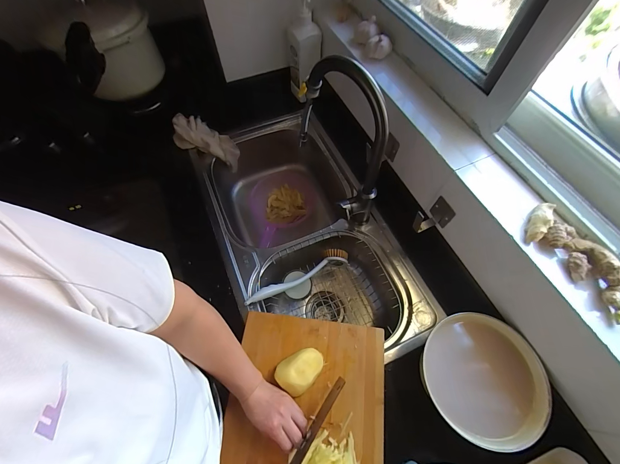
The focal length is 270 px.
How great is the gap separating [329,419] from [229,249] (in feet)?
1.369

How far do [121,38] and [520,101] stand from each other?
0.871 meters

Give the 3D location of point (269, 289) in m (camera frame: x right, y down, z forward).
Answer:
(-0.093, 0.131, 0.620)

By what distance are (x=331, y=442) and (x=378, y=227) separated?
0.466 meters

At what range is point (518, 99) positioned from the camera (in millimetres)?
448

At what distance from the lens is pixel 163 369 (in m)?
0.277

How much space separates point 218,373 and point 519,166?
630 millimetres

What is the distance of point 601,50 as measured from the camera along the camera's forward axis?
1.563 feet

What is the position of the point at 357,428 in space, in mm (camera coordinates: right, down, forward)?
(85, 353, 485)

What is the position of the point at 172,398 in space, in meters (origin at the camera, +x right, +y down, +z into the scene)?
(-0.145, 0.176, 0.286)

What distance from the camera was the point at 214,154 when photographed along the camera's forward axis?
2.694 ft

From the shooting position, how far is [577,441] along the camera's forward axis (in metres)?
0.448

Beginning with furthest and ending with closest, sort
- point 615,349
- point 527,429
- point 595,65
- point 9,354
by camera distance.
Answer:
point 595,65 > point 527,429 > point 615,349 > point 9,354

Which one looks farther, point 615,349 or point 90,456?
point 615,349

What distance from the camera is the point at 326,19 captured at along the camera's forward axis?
2.372ft

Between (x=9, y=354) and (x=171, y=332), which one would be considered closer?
(x=9, y=354)

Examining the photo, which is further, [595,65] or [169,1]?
[169,1]

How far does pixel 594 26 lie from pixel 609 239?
35.9cm

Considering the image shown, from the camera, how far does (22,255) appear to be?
0.181m

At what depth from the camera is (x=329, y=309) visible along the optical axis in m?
0.716

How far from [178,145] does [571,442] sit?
1.088 metres

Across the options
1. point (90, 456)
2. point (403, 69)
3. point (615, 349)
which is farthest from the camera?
point (403, 69)

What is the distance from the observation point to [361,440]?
0.476 m
